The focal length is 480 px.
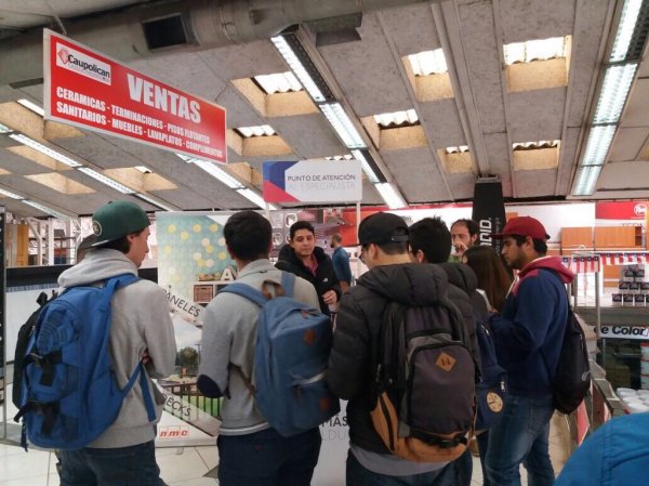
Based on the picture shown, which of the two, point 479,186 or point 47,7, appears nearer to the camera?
point 47,7

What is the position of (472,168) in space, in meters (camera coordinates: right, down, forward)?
(3.01, -1.52, 9.70)

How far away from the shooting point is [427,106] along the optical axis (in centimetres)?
708

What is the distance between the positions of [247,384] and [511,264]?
1.41 metres

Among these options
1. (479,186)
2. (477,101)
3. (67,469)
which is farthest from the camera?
(479,186)

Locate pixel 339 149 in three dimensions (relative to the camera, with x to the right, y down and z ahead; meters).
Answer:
(0.27, -1.70, 8.68)

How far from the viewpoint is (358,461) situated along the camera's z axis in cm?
147

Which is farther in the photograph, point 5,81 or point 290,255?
point 5,81

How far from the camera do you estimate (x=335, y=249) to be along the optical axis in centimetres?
427

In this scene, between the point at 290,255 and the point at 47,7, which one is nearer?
the point at 290,255

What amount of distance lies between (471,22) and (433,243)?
410cm

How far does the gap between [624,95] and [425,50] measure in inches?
111

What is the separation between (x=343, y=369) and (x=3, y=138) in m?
9.28

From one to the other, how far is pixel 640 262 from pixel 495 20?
16.9 feet

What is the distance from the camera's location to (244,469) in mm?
1531

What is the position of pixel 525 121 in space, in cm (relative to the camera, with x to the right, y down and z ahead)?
(313, -189, 741)

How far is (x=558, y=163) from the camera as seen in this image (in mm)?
9148

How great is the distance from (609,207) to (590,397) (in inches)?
342

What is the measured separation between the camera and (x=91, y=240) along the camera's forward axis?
1.66m

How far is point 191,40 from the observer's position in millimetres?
4449

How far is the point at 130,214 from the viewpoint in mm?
1644

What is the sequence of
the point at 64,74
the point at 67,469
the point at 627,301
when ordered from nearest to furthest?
1. the point at 67,469
2. the point at 64,74
3. the point at 627,301

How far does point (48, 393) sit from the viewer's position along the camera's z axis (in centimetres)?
140
